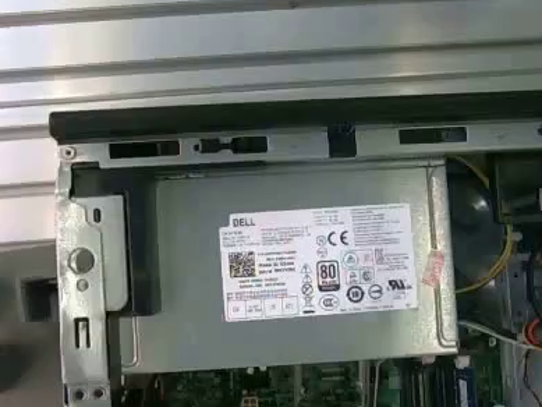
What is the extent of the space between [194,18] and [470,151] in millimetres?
241

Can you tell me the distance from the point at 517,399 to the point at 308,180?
25.7 centimetres

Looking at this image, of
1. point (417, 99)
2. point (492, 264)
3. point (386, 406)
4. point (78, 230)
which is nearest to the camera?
point (78, 230)

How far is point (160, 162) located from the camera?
211 millimetres

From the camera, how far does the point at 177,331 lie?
0.212 meters

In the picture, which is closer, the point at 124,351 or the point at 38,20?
the point at 124,351

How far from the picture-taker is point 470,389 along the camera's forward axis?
33.6cm

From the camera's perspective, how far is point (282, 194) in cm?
22.4

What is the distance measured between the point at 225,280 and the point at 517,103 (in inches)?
5.20

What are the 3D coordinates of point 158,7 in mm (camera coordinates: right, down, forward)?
(-80, -137, 396)

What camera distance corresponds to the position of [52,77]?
0.380m

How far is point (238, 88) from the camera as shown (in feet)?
1.295

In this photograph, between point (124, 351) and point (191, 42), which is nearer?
point (124, 351)

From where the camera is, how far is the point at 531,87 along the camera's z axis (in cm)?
41.9

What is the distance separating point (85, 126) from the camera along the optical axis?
0.206 m

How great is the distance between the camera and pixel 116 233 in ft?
0.665

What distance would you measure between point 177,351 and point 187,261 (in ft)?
0.118

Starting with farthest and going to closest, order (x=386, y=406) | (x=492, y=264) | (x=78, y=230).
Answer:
(x=492, y=264) > (x=386, y=406) > (x=78, y=230)

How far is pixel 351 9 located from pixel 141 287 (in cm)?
28.8

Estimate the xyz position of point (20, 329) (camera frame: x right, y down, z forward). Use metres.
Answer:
(-0.166, 0.083, 0.346)

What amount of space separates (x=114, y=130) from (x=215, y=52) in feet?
0.672

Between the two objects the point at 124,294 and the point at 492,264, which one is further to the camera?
the point at 492,264

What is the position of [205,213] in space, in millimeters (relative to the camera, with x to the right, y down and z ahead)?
(-26, 4, 219)
